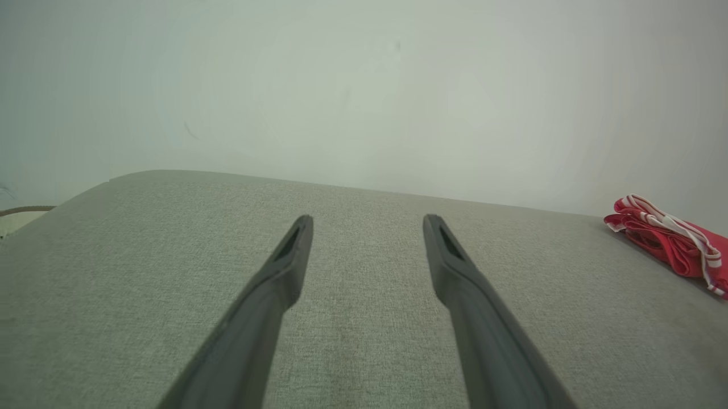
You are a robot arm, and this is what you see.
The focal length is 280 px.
Range to point (x=353, y=226) (cm)? Format: JSON
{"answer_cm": 32.8}
depth from camera for point (x=142, y=177)
Give it in cm. Format: JSON
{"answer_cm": 39.7}
Point (x=523, y=185) from point (x=568, y=140), distance (cm)? Format: JSON
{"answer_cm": 13.8}
Along the viewing direction, how far away is point (x=568, y=140) (cm)? Format: JSON
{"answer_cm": 61.4}
Please tell me whether point (x=502, y=333) or point (x=293, y=130) is farther from the camera. Format: JSON
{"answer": "point (x=293, y=130)"}
